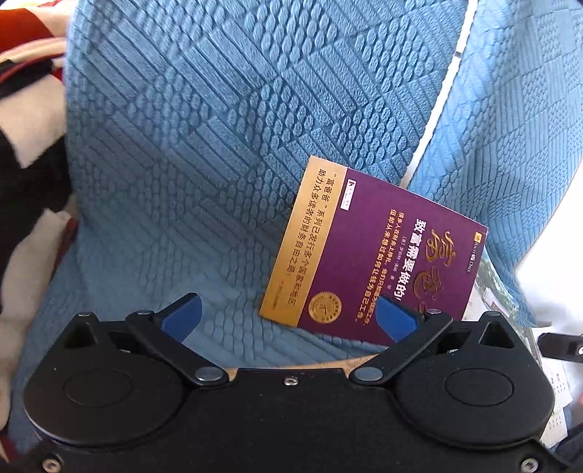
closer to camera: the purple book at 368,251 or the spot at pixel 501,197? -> purple book at 368,251
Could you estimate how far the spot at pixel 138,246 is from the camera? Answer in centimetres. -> 25.3
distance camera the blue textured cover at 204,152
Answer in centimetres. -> 23.6
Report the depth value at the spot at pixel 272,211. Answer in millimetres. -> 285
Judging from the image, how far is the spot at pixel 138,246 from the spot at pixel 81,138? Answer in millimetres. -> 125
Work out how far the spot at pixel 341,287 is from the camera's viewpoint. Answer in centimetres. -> 24.0
